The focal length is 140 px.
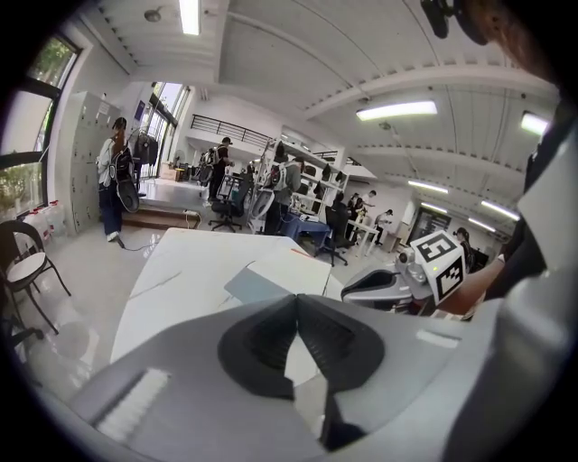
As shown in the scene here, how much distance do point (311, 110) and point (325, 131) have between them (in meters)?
0.79

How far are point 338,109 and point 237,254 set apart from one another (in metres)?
3.16

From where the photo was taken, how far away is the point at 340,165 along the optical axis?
365.0cm

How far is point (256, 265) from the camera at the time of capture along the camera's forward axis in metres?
0.36

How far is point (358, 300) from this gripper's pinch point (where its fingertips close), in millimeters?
128

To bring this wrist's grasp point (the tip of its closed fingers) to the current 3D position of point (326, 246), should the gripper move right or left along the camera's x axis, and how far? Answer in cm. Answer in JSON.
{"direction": "right", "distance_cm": 69.5}

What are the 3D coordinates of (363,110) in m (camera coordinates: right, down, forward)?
(1.086, -1.825, 1.531)

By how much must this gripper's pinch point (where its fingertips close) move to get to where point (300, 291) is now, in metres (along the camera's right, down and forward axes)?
(0.012, 0.095, 0.198)

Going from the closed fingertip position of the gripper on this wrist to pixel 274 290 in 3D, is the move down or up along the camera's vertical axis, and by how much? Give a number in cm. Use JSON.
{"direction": "down", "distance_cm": 8.8}

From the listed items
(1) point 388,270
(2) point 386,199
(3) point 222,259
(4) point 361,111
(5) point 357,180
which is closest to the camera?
(1) point 388,270

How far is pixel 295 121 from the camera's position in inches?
104.43

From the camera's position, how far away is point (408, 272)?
16.6 centimetres

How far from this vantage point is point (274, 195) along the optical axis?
182.8cm

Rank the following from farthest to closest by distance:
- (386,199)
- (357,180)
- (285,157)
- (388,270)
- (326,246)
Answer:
1. (357,180)
2. (386,199)
3. (326,246)
4. (285,157)
5. (388,270)

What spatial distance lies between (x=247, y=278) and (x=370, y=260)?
3725 millimetres

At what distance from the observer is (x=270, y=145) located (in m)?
2.60

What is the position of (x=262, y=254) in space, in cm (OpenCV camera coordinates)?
(-13.8, 11.2, 61.6)

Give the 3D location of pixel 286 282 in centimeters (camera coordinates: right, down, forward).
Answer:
(-1.4, 13.5, 33.1)

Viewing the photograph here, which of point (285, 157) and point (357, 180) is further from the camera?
point (357, 180)

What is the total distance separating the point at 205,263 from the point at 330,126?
12.654 ft

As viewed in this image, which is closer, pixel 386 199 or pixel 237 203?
pixel 237 203

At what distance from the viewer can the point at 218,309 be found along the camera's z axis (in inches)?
11.09

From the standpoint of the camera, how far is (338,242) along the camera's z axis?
231.8 centimetres

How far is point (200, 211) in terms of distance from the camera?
244.8 cm

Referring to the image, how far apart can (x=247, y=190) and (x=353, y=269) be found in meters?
2.54

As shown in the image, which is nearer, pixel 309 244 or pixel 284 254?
pixel 284 254

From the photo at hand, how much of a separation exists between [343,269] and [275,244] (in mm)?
2077
